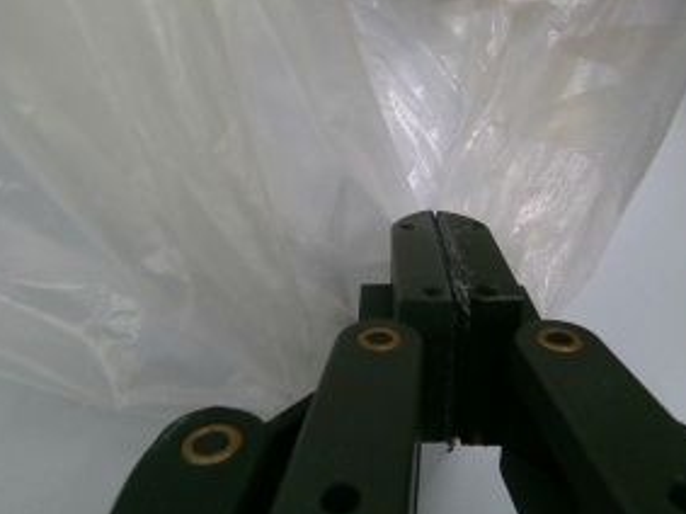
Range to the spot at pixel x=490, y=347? 7.7 cm.
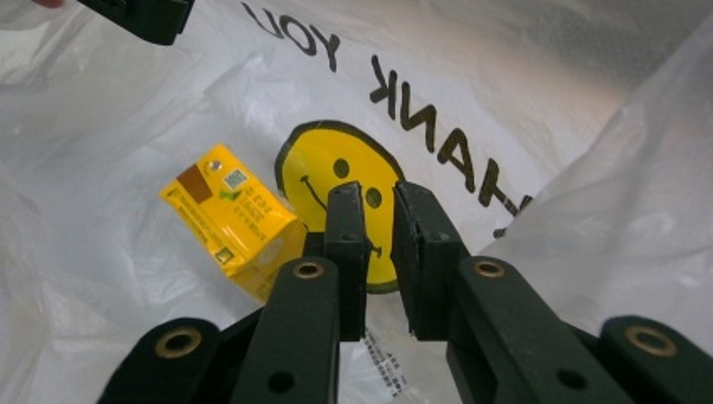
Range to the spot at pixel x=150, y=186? 32.2 cm.
